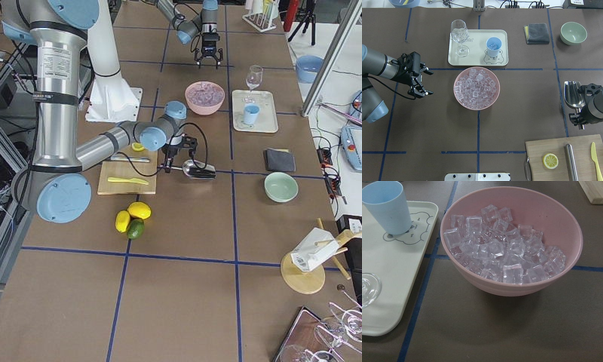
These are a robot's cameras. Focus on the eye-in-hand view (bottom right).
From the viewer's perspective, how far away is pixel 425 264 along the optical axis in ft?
1.090

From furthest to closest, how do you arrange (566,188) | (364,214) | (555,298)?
(566,188) > (364,214) > (555,298)

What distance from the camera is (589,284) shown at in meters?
0.311

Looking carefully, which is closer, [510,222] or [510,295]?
[510,295]

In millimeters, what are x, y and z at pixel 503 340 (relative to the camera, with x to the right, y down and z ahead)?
(30, 100, 258)

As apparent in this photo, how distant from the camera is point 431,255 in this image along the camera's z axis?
0.345 meters

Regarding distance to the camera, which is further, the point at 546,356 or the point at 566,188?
the point at 566,188

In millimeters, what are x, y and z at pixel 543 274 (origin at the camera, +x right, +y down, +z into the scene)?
(80, 3, 230)

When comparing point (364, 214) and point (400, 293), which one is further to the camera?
point (364, 214)

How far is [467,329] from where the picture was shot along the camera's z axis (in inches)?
10.46

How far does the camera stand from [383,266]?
1.081ft

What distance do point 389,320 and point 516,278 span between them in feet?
0.674

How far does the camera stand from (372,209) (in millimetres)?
308

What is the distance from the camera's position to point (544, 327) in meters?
0.269

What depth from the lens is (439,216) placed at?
0.410 metres

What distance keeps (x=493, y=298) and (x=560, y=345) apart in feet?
0.396

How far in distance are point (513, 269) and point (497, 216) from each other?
14.1 cm

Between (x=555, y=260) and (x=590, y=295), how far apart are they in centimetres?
11.0

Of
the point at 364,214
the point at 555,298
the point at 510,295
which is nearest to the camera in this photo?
the point at 510,295

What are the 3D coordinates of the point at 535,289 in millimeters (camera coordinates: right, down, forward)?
(66, 21, 218)

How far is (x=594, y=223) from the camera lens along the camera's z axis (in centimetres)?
40.2

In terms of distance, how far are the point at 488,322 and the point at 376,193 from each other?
1.052 feet

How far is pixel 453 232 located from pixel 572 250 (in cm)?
17.5
